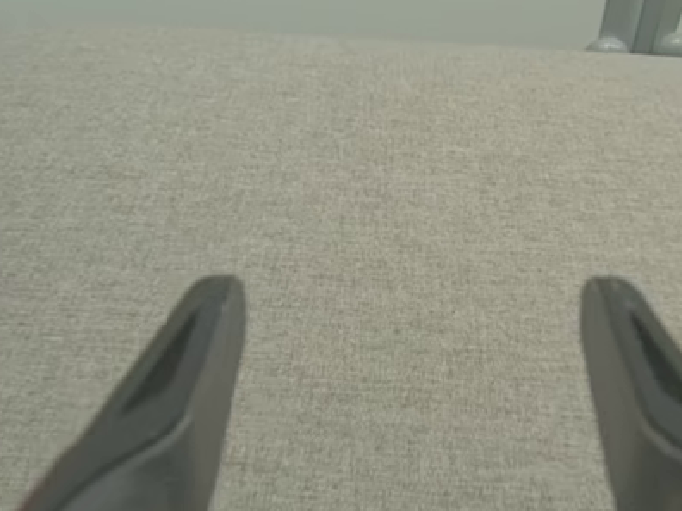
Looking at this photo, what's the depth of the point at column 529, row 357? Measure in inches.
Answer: About 9.0 in
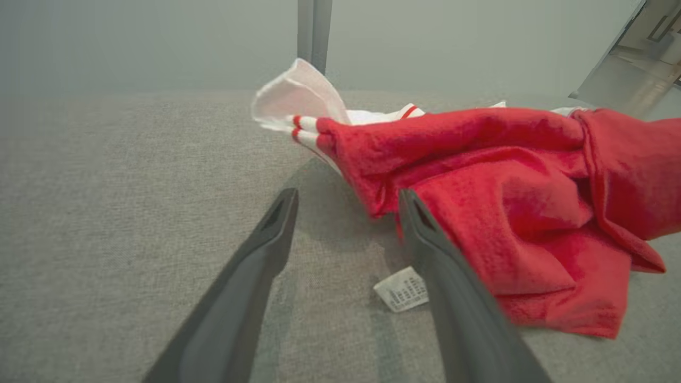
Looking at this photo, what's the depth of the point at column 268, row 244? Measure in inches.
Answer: About 3.2 in
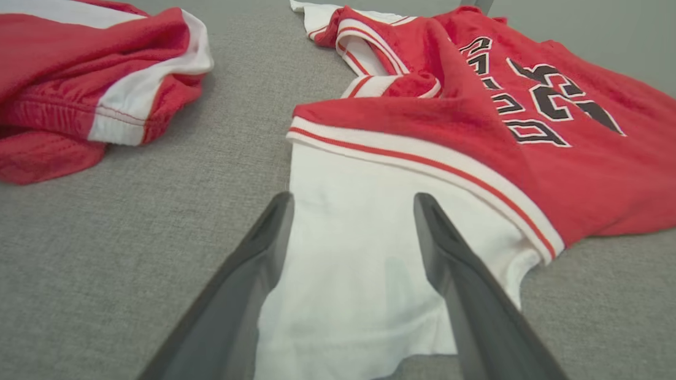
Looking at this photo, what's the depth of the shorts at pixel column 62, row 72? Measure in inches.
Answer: About 5.7 in
